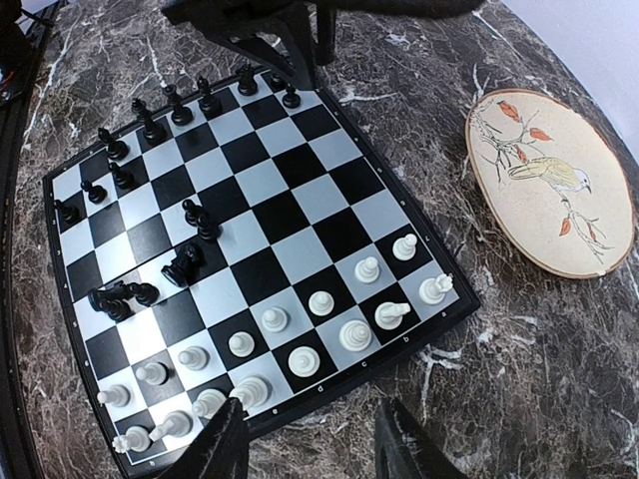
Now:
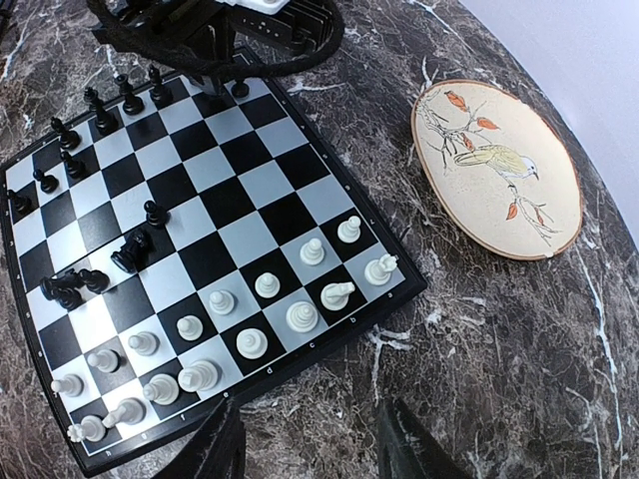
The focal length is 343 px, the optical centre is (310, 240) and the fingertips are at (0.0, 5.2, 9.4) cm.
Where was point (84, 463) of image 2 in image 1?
[126, 471]
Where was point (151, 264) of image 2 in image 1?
[202, 278]
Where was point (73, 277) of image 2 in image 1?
[122, 290]
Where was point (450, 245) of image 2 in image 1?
[504, 262]
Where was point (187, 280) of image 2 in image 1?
[239, 296]
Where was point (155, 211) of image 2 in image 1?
[207, 225]
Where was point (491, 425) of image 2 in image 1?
[535, 446]
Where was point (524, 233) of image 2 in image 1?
[577, 249]
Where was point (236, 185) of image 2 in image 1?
[289, 199]
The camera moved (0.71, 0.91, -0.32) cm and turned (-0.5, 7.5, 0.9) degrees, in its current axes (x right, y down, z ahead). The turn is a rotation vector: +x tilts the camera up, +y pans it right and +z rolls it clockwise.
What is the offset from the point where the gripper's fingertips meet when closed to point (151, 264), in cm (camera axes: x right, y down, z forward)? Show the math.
Match in image 1: (202, 278)
Lens distortion: noticeable, but triangulation still works here
Corrected for the turn = (202, 278) rotated by (0.5, -7.5, -0.9) degrees = (151, 279)
Disparity in y = 279 - 264 = 15 px
Pixels from centre = 279 - 240 = 39 px
Depth = (focal length · move down - pixels from centre · move ahead) / disparity = (343 · 0.91 - 39 · (-0.32)) / 15 = (312.13 - (-12.48)) / 15 = 324.61 / 15 = 21.6 cm
Right of the camera ≈ -10.8 cm
Down from the camera ≈ 1.6 cm
From the fingertips = (right, down, depth) - fingertips = (-10.8, 1.6, 21.6) - (0.0, 5.2, 9.4) = (-10.8, -3.6, 12.2) cm
Would the fingertips close on that exact spot? no
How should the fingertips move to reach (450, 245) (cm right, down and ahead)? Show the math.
Match in image 1: (504, 262)
Lens distortion: too large to triangulate
Depth by eye ≈ 26.5 cm
Right of the camera ≈ 11.5 cm
Down from the camera ≈ 0.5 cm
From the fingertips = (right, down, depth) - fingertips = (11.5, 0.5, 26.5) - (0.0, 5.2, 9.4) = (11.5, -4.7, 17.1) cm
Would the fingertips close on that exact spot? no
